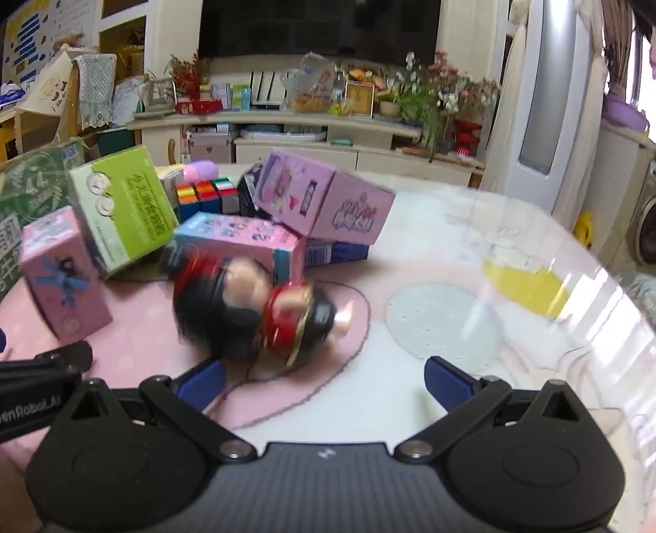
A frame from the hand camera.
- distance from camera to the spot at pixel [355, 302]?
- approximately 210 millimetres
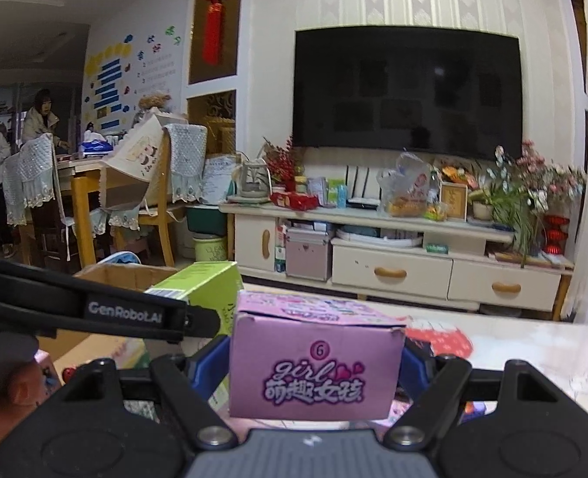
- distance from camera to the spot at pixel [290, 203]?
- approximately 1499 millimetres
